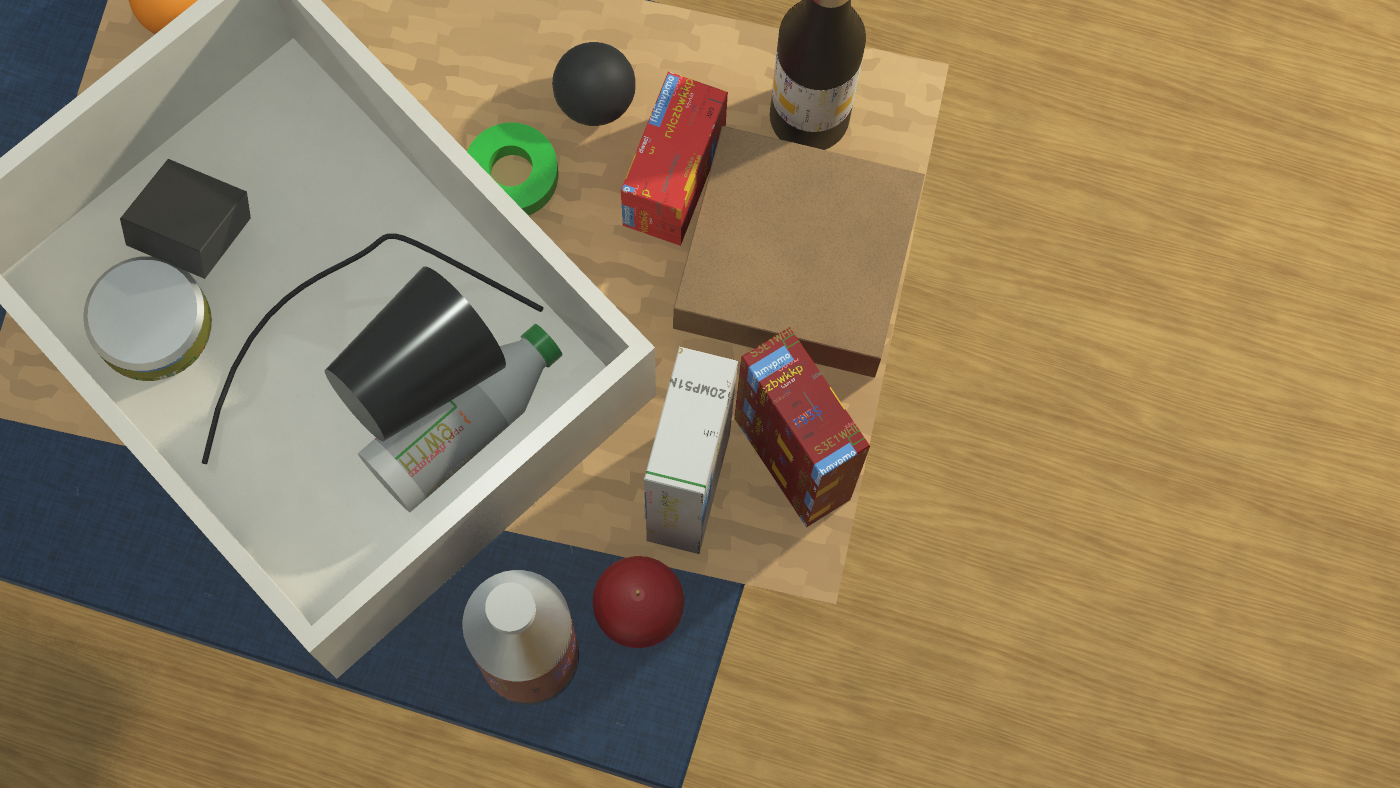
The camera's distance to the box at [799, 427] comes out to 140 centimetres.
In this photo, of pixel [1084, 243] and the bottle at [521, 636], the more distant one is pixel [1084, 243].
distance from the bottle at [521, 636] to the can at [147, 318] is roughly 39 centimetres
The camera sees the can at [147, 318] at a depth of 154 centimetres.
